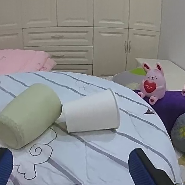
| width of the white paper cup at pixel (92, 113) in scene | 59 millimetres |
